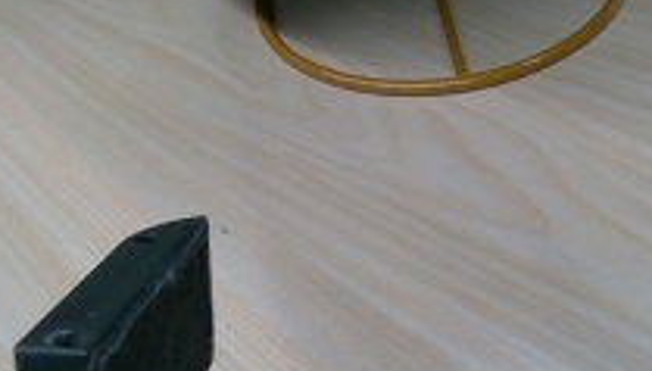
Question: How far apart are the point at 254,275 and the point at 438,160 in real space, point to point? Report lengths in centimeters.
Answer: about 7.1 cm

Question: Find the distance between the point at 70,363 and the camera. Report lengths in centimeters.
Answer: about 6.4 cm

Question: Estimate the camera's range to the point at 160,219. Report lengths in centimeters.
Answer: about 23.1 cm

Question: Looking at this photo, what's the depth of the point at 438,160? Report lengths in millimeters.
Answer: about 223 mm

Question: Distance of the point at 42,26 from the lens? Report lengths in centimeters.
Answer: about 33.3 cm

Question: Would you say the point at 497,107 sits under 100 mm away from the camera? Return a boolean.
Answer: false

